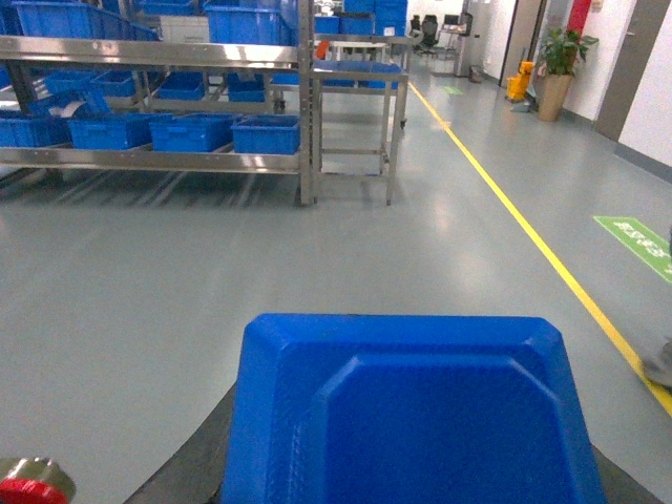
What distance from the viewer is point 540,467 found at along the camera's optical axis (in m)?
0.060

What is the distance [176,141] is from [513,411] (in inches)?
100.40

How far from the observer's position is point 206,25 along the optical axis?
2551 mm

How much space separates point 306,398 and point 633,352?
74.83 inches

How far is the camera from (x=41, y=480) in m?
0.335

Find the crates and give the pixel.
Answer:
(264,134)

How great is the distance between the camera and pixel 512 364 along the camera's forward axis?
0.204ft

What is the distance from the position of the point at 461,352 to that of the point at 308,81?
2.390m

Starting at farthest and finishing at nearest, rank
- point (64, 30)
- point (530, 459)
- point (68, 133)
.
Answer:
point (68, 133)
point (64, 30)
point (530, 459)

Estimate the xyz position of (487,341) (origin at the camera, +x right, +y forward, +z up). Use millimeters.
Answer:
(22, 66, -12)

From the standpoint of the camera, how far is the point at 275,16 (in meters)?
1.985

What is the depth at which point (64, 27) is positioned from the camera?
198.7 cm

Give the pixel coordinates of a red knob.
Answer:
(33, 489)

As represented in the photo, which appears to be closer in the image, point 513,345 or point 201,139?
point 513,345

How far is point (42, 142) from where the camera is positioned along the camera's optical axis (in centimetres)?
230.9

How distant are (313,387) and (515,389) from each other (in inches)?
1.17

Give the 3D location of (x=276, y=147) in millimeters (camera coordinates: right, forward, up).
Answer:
(-382, 2329, 638)

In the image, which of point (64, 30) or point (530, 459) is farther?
point (64, 30)

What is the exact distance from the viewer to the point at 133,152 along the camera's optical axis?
2.282 m
